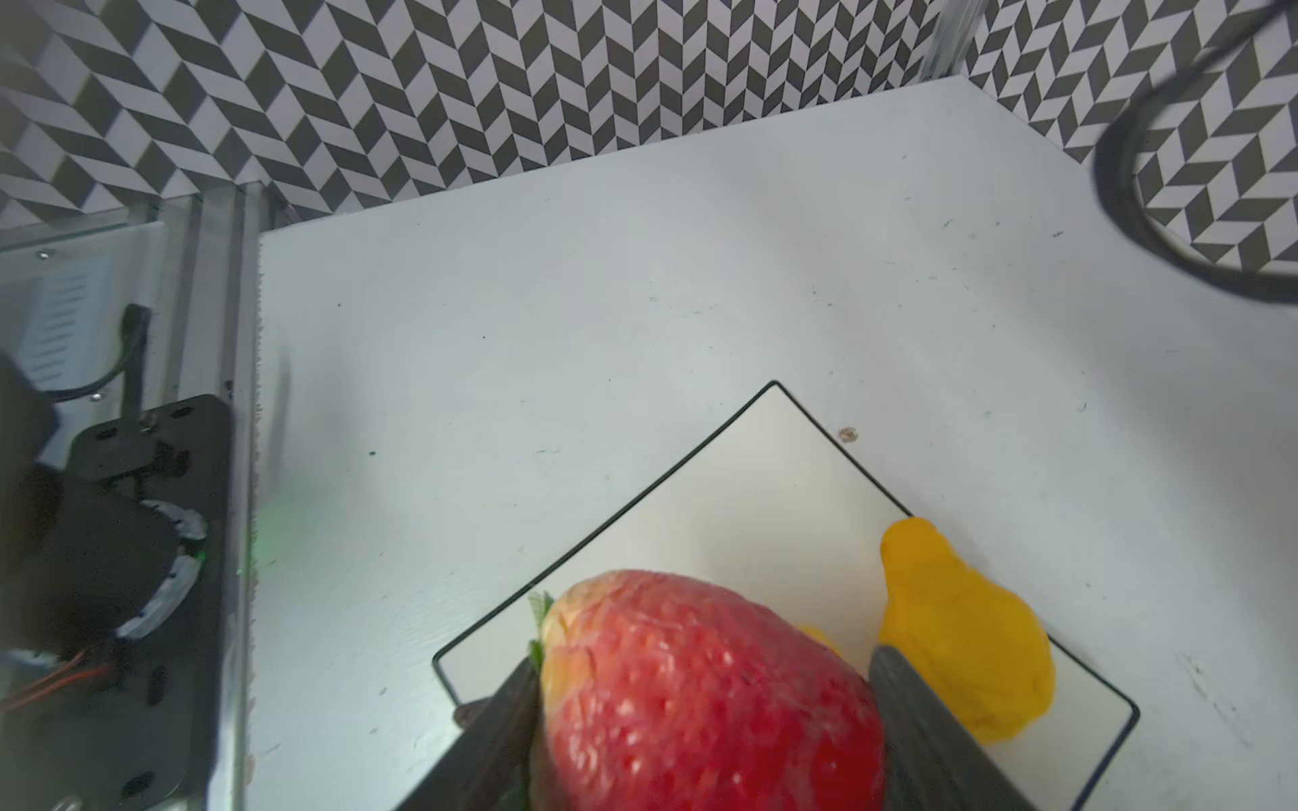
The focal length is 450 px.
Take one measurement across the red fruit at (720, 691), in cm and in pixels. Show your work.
Real span ≈ 5.6 cm
Endpoints: (541, 691), (870, 691)
Span in pixels = 870 − 541 = 329 px
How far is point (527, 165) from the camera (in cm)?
46.7
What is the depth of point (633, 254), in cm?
34.9
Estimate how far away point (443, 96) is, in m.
0.39
